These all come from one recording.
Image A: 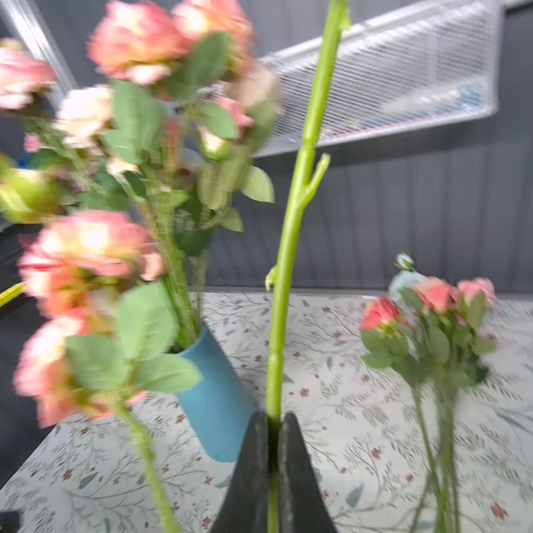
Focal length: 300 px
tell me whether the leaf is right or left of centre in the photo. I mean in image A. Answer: left
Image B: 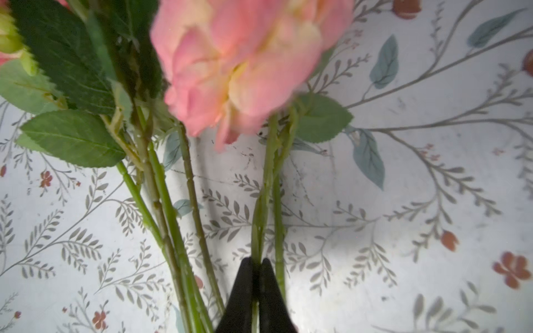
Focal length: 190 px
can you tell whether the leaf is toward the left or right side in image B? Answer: right
